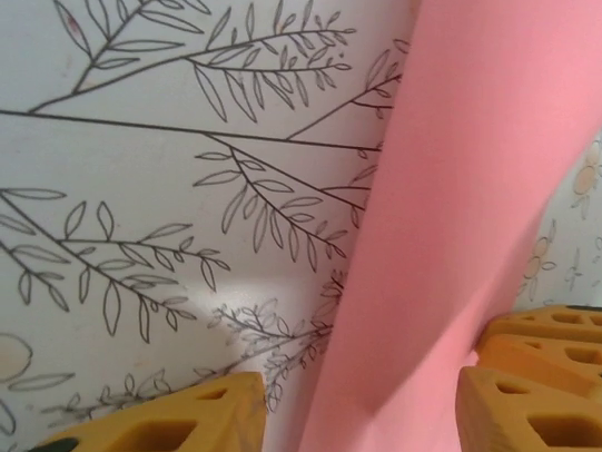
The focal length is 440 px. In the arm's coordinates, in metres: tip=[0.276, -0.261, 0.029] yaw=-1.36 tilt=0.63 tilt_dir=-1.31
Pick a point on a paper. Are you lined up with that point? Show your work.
Paper: pixel (490, 161)
Going straight down, the gripper lands at: (313, 343)
Error right in the picture ≈ 0.048 m
Error up in the picture ≈ 0.039 m
Picture right, in the arm's axes = (cos(yaw), sin(yaw)) = (cos(-1.36), sin(-1.36)) = (0.209, -0.978)
Picture up, in the arm's axes = (-sin(yaw), cos(yaw)) = (0.978, 0.209)
Move = error right × picture right + error up × picture up = 0.048 × (0.209, -0.978) + 0.039 × (0.978, 0.209) = (0.048, -0.039) m
Target = tip + move = (0.276, -0.261) + (0.048, -0.039) = (0.324, -0.300) m
Distance to move = √(0.048² + (-0.039)²) = 0.062 m
Lined up (within 0.02 m)? 0.062 ≥ 0.02, so no
